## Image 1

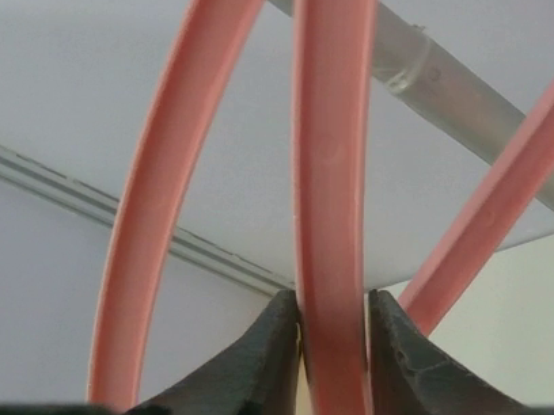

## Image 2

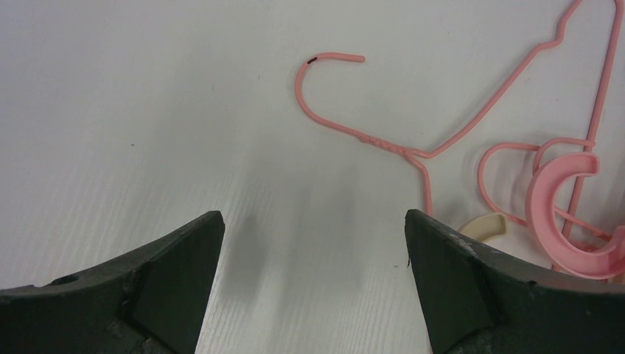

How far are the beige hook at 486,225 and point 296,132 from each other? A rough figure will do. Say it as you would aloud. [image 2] Fourteen centimetres
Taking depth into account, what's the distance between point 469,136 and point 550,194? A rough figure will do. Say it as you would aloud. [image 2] Six centimetres
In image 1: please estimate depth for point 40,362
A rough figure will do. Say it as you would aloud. Seventy-five centimetres
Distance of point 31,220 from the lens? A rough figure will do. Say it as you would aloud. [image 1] Eighty centimetres
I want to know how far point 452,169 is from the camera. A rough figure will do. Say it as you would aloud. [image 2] Twenty-two centimetres
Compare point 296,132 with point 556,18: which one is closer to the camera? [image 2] Point 296,132
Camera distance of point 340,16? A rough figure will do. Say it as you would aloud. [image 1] Twelve centimetres
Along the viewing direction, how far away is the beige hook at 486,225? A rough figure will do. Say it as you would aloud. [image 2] Twenty centimetres
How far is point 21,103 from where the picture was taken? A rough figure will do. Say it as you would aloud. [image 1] Sixty-nine centimetres
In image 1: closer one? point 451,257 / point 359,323 Point 359,323
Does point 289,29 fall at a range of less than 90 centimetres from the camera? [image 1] Yes
